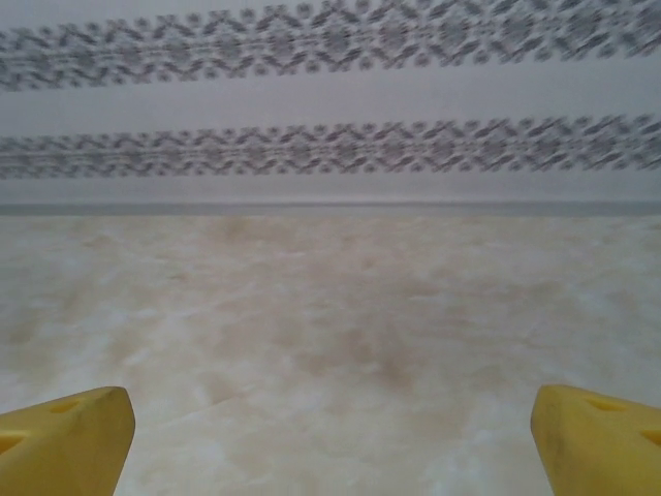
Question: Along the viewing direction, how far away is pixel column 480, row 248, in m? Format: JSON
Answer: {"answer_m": 0.469}

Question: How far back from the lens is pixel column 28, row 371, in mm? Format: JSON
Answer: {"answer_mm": 417}

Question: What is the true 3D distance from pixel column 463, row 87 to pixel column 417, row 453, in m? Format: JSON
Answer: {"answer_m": 0.371}

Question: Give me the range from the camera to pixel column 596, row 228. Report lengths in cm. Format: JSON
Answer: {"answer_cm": 47.0}

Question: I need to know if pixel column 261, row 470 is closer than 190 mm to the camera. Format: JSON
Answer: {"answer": false}

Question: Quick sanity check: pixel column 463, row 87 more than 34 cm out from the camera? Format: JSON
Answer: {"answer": true}

